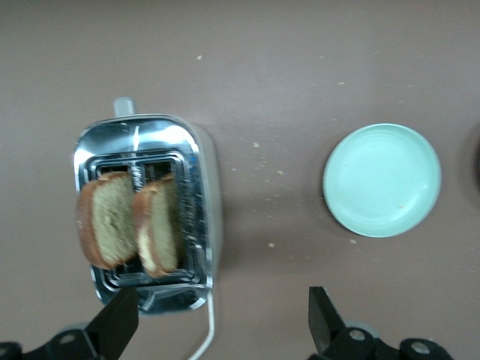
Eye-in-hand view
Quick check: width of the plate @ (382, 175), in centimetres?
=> I'd put it at 20.2 cm.
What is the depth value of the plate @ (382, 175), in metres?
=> About 0.513 m.
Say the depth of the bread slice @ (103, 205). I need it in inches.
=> About 12.5 in from the camera.
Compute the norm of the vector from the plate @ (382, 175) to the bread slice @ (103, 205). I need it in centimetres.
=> Approximately 44.8 cm.
